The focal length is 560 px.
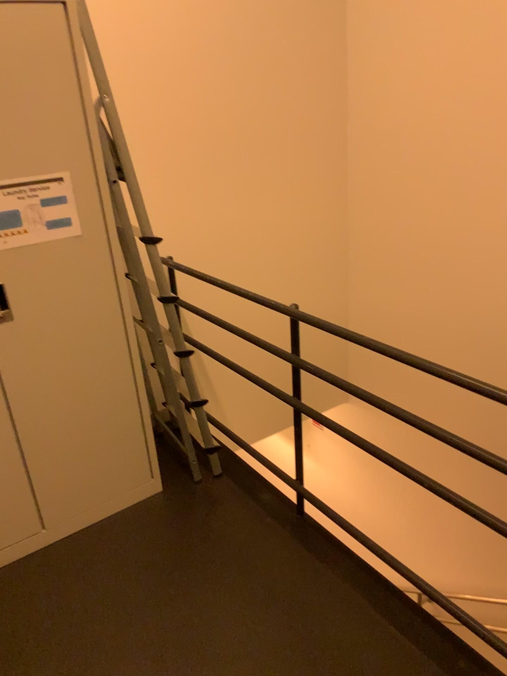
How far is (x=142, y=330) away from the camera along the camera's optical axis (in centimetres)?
243

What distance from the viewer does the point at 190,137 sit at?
264 cm

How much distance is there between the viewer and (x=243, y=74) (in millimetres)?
2697

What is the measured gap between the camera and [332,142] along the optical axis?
315 centimetres

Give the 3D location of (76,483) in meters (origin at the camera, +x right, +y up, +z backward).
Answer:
(-0.69, -0.60, -2.21)

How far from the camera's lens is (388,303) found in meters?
3.22

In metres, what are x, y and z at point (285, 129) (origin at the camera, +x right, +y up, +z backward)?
(0.17, 1.05, -2.93)

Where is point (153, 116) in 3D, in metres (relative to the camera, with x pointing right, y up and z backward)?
(-0.44, 0.96, -2.50)

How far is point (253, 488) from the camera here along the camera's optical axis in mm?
2422

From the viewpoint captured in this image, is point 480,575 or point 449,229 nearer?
point 449,229

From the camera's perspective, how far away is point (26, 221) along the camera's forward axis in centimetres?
183

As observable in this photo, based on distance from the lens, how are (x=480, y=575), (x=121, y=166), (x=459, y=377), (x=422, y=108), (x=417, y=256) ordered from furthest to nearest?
(x=480, y=575) > (x=417, y=256) > (x=422, y=108) > (x=121, y=166) > (x=459, y=377)

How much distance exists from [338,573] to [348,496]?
2108 mm

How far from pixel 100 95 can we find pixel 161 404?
1.29 m

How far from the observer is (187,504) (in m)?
2.36

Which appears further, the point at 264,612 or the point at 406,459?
the point at 406,459

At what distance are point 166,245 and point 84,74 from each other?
1018 millimetres

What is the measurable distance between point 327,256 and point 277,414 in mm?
1046

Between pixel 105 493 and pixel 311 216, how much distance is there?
1.85m

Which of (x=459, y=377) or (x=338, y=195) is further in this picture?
(x=338, y=195)

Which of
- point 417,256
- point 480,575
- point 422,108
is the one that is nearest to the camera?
point 422,108

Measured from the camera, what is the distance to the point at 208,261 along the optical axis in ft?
9.53

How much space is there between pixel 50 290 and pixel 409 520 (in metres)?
2.71
